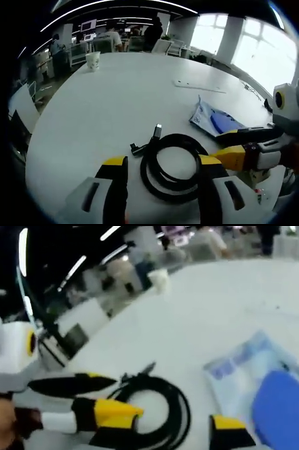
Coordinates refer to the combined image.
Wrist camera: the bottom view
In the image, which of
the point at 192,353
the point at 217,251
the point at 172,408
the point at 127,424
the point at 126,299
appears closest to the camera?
the point at 127,424

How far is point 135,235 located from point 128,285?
227.3cm

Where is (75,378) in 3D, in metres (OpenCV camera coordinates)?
(-0.094, 0.048, 0.158)

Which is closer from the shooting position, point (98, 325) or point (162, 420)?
point (162, 420)

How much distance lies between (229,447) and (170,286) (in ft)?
1.92

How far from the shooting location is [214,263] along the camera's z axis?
65.7 cm

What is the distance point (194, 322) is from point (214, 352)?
0.10 meters

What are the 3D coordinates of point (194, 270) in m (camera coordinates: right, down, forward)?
(0.222, -0.367, 0.670)

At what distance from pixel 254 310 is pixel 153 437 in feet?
0.90

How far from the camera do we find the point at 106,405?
0.409ft

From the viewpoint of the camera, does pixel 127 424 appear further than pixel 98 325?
No

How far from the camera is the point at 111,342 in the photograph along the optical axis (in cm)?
37.1

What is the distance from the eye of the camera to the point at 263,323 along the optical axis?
7.19 inches

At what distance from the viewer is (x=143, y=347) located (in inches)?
11.03

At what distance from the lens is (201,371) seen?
17.3 centimetres

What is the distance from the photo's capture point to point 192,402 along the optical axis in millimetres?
144

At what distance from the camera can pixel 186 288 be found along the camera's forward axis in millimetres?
457
